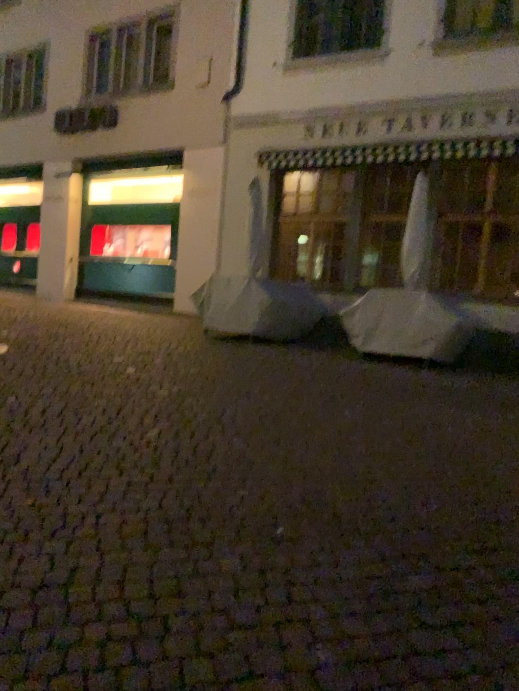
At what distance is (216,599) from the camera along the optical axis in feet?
7.05

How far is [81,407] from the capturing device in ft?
14.1

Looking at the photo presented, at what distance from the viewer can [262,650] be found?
6.07 ft

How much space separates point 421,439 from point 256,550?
5.90 feet

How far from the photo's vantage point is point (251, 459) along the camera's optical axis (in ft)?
11.3

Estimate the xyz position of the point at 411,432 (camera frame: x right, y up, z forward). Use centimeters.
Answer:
(106, -66, 402)

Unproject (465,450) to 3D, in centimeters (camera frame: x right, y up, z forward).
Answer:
(137, -75, 381)

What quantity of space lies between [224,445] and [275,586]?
4.61 ft

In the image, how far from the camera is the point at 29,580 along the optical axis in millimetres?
2141

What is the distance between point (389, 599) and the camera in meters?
2.21

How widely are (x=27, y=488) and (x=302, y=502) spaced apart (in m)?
1.41

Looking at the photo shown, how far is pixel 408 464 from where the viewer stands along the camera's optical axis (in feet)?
11.7

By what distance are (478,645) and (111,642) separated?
1.21 metres

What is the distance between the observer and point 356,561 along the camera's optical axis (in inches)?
98.0

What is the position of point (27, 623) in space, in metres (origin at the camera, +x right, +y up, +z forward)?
(-0.76, -0.94, 1.90)

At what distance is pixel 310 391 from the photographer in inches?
182

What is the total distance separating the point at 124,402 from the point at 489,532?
2728mm
